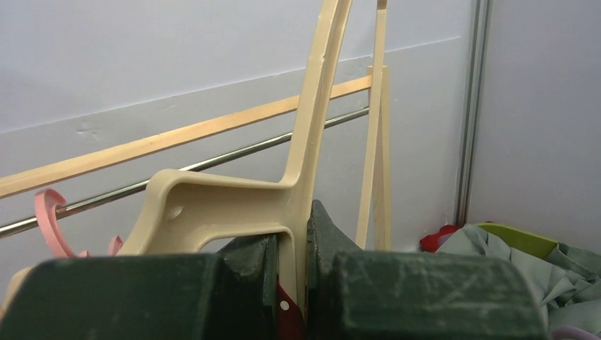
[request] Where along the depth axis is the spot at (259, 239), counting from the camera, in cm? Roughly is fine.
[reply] 9
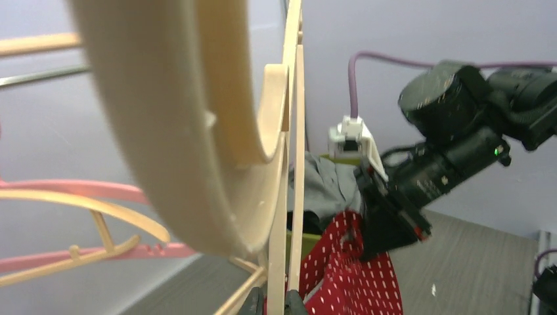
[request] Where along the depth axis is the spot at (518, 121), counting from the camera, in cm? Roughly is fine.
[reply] 28
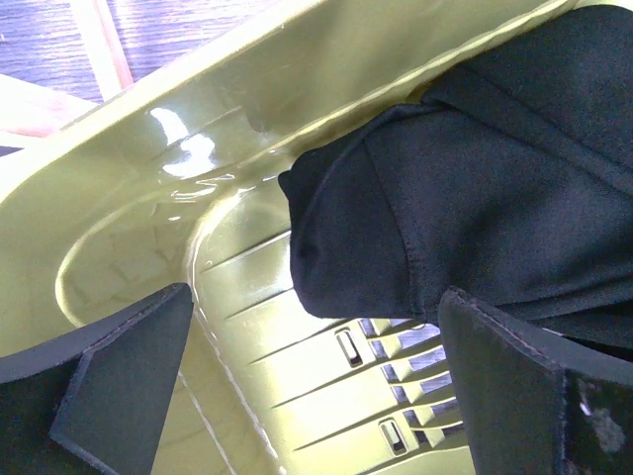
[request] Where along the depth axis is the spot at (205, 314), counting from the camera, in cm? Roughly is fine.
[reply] 27
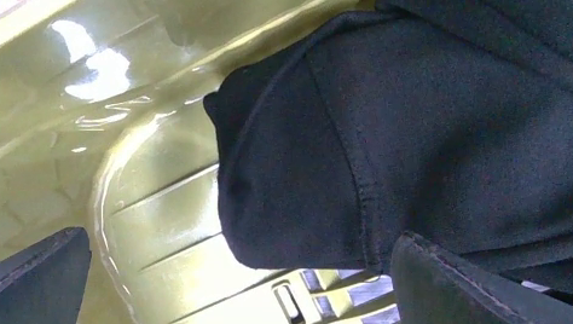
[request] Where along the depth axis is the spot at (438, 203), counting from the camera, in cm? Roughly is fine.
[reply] 20
